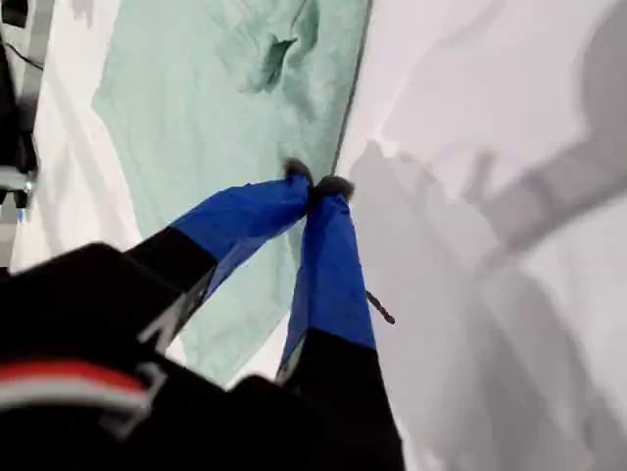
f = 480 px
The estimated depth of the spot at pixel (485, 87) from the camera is 143 millimetres.
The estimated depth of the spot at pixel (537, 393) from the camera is 137 millimetres.
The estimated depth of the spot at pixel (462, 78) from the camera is 149 millimetres.
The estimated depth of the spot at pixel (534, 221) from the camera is 135 millimetres.
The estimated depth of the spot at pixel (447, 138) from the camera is 154 millimetres.
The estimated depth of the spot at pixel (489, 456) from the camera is 149 millimetres.
